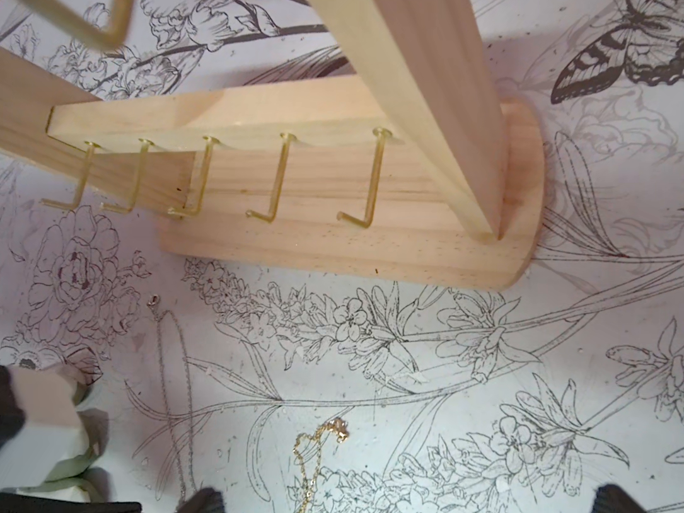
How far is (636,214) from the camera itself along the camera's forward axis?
0.171 meters

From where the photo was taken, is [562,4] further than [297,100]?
Yes

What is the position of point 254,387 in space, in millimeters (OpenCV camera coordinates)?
(-50, 73, 262)

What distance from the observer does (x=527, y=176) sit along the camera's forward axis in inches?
7.36

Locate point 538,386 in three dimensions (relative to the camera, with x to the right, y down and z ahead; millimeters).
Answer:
(90, 55, 180)

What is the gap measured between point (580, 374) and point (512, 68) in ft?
0.479

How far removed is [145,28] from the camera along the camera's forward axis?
381 millimetres

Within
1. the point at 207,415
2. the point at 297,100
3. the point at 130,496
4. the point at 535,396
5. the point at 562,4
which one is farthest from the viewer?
the point at 130,496

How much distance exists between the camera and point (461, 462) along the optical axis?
19.2 cm

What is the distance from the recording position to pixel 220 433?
270 millimetres

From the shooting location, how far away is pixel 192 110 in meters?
0.182

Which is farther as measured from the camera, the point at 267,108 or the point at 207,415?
the point at 207,415

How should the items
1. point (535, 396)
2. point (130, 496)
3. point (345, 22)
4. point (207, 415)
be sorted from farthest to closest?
point (130, 496) > point (207, 415) > point (535, 396) > point (345, 22)

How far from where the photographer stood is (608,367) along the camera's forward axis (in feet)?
0.547

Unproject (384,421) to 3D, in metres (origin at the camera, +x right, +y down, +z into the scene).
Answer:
(0.023, 0.079, 0.216)

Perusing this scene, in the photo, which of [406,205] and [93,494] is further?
[93,494]

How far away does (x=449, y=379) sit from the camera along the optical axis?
0.202 m

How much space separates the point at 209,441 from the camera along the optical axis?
0.273 meters

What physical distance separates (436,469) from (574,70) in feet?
0.634

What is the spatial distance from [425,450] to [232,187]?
18.6 cm

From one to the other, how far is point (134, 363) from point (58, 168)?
5.40 inches

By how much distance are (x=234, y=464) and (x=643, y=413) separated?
0.720 ft

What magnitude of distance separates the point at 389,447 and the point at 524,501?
0.068 meters
